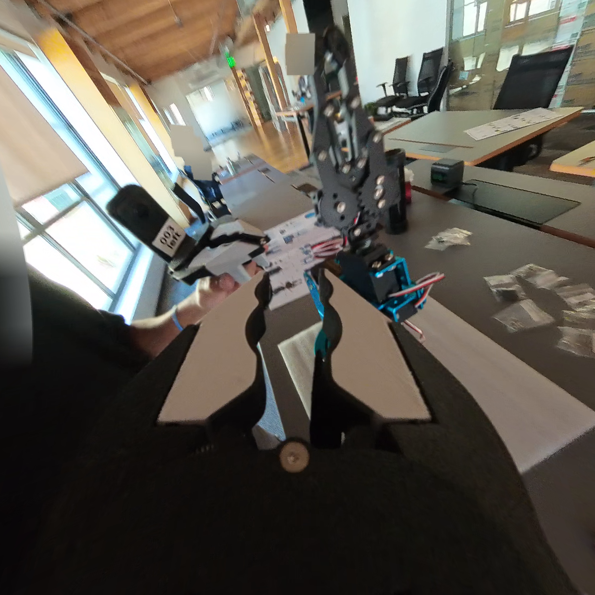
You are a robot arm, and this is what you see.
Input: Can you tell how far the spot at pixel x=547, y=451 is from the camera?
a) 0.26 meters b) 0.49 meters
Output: a)
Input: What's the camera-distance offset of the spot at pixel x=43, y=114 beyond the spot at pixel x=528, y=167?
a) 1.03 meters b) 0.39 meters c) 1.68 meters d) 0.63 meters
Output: d)
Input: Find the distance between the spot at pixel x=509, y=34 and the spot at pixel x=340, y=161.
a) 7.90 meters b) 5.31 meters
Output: b)
